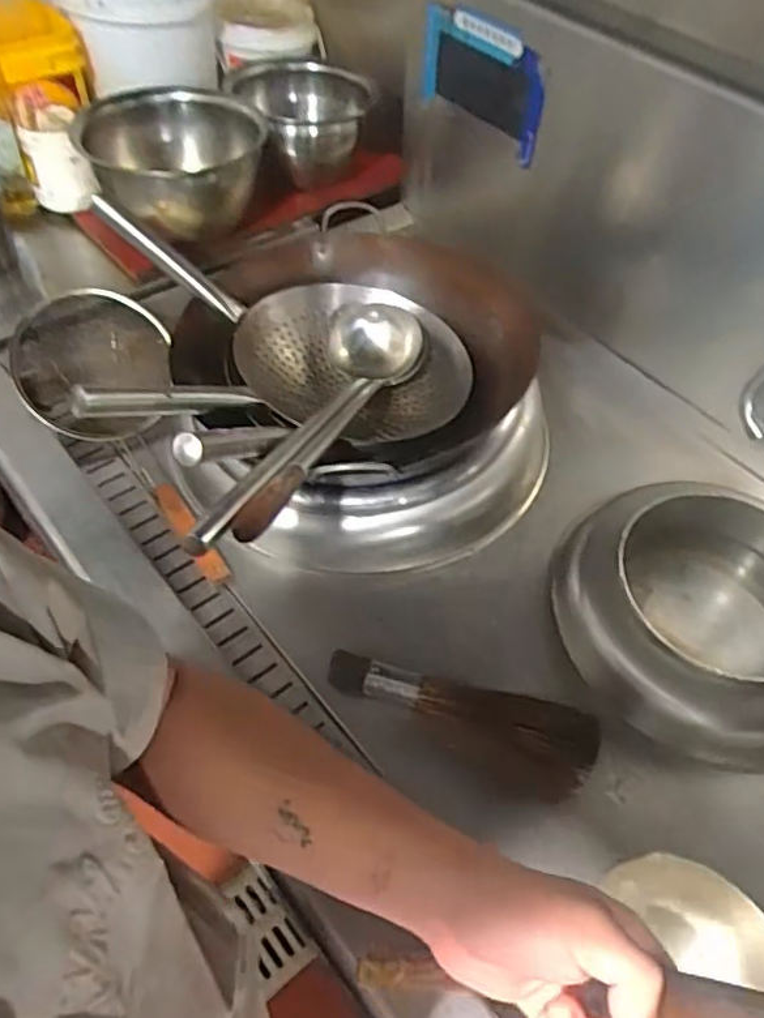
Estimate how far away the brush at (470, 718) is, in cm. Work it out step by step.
Edges: (327, 679), (600, 746)
True span across the view ≈ 30.8 cm
Span in pixels = √((600 − 327)² + (746 − 679)²) = 281 px
Focal length ≈ 740 px
Distance = focal length × true span / span in pixels = 740 × 30.8 / 281 = 81.1 cm
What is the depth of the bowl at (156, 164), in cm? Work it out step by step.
Edges: (71, 137), (267, 137)
True span across the view ≈ 34.0 cm
Span in pixels = 267 − 71 = 196 px
Distance = focal length × true span / span in pixels = 740 × 34.0 / 196 = 128.4 cm
